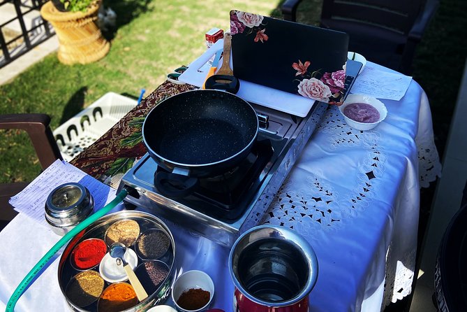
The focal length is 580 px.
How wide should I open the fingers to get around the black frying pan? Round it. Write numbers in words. eight inches
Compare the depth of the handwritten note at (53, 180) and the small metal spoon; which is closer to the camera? the small metal spoon
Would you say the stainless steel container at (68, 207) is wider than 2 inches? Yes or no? yes
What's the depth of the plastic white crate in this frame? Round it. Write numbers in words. eighty-five inches
